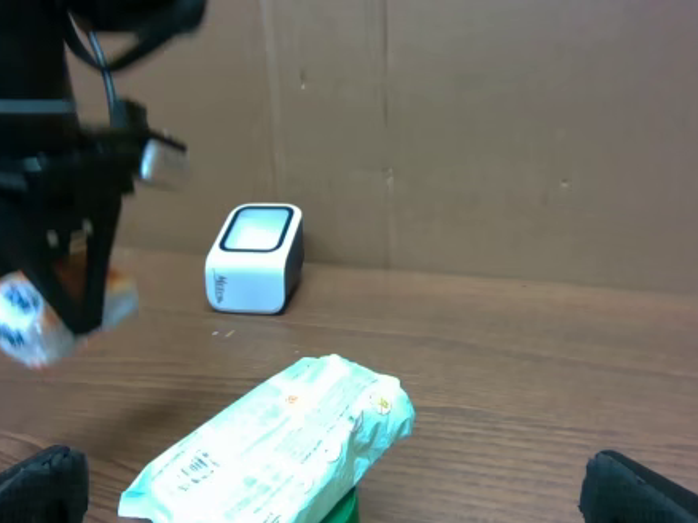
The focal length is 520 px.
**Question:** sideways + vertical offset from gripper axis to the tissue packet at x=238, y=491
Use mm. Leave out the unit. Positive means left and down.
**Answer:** (+35, +71)

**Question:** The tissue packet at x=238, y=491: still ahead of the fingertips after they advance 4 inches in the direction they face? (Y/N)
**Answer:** N

